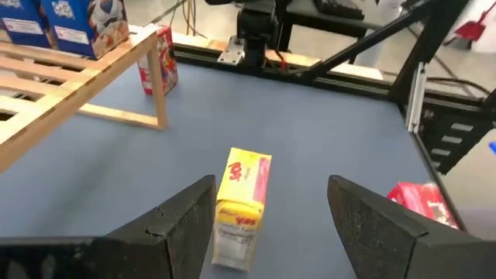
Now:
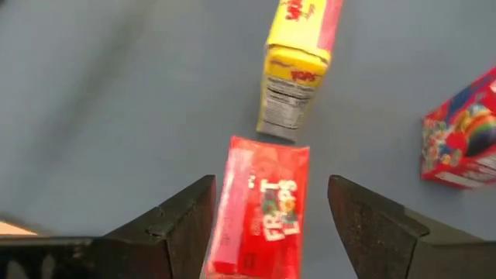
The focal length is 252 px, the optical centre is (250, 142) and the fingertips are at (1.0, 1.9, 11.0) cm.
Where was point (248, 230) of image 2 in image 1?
out of view
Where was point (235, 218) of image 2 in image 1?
out of view
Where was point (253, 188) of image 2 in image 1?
out of view
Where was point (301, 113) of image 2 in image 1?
[247, 247]
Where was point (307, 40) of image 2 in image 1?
[245, 195]
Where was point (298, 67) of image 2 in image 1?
[241, 215]
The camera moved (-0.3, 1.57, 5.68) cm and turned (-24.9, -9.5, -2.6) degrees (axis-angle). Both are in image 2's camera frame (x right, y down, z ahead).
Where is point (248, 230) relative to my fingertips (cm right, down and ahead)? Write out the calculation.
Same point in image 1: out of view, so can't triangulate
Depth by eye ~ 12.1 cm
Right of the camera = (x - centre x) * depth / focal length = (248 - 250) * 12.1 / 252 = -0.1 cm
Down from the camera = (y - centre y) * depth / focal length = (230 - 142) * 12.1 / 252 = 4.2 cm
Offset = (right, down, depth) - fingertips = (-0.1, 4.2, 12.1) - (1.0, 1.9, 11.0) = (-1.1, 2.3, 1.1) cm
Between the fingers? no
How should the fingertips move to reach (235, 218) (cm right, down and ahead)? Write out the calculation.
Same point in image 1: out of view, so can't triangulate
Depth by eye ~ 12.3 cm
Right of the camera = (x - centre x) * depth / focal length = (235 - 250) * 12.3 / 252 = -0.7 cm
Down from the camera = (y - centre y) * depth / focal length = (218 - 142) * 12.3 / 252 = 3.7 cm
Offset = (right, down, depth) - fingertips = (-0.7, 3.7, 12.3) - (1.0, 1.9, 11.0) = (-1.7, 1.8, 1.3) cm
Between the fingers? no
